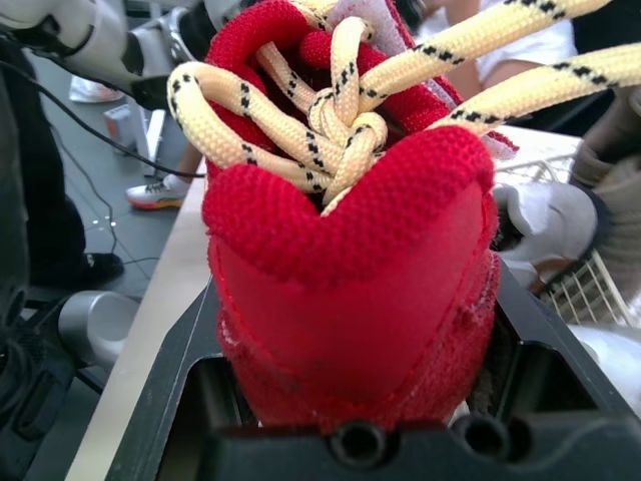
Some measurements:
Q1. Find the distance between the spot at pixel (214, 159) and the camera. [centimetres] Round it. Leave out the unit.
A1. 6

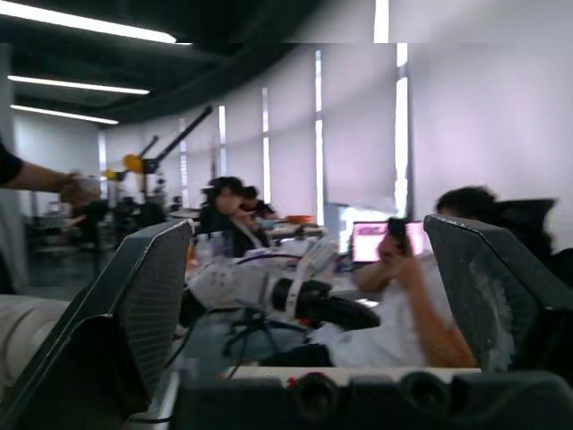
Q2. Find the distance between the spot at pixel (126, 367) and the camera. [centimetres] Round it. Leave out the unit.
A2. 7

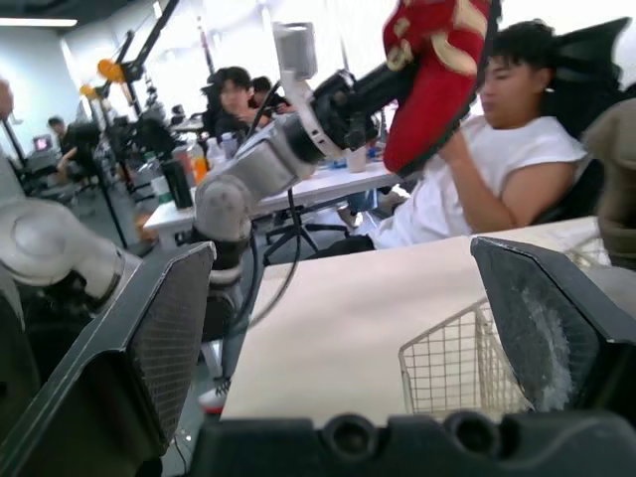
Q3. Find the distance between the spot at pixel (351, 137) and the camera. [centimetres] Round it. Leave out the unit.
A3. 32

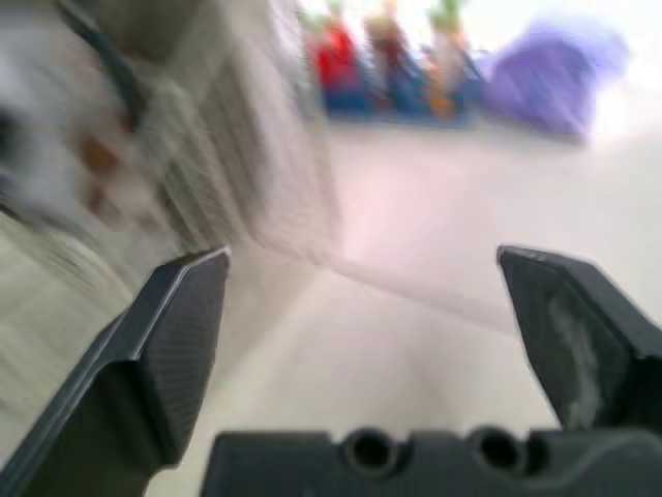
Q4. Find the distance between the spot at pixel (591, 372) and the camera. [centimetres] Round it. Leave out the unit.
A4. 7

